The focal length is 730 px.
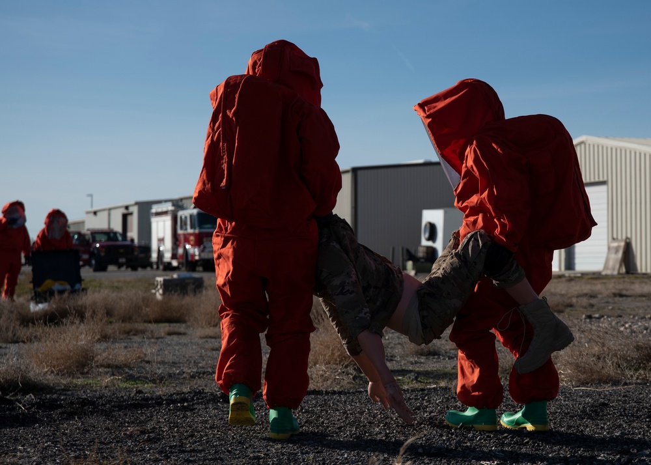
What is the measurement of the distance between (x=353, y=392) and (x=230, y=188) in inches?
82.2

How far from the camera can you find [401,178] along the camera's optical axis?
100 feet

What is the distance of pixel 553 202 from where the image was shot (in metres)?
3.47

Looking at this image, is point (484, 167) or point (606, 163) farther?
point (606, 163)

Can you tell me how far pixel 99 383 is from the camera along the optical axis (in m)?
5.50

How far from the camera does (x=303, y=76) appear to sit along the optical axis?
368cm

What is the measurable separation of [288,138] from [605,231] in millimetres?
22937

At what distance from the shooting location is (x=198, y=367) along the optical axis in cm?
649

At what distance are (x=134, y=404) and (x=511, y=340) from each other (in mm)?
2349

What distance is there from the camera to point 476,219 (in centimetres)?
344

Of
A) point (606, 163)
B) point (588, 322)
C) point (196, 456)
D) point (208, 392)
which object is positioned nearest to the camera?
point (196, 456)

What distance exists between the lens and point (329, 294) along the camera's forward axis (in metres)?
3.34

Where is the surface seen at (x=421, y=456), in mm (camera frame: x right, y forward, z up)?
(400, 3025, -934)

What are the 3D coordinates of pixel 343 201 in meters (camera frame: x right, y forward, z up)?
(0.77, 31.27, 1.33)

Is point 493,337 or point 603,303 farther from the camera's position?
point 603,303

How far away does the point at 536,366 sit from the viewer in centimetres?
333

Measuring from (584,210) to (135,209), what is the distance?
43.5 m

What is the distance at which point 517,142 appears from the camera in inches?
135

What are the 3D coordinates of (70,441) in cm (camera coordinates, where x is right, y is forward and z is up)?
(-122, 347, -100)

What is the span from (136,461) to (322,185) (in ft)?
4.76

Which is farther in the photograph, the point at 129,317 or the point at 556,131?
the point at 129,317

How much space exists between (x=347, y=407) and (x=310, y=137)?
1679 millimetres

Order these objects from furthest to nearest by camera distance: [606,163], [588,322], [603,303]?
[606,163], [603,303], [588,322]
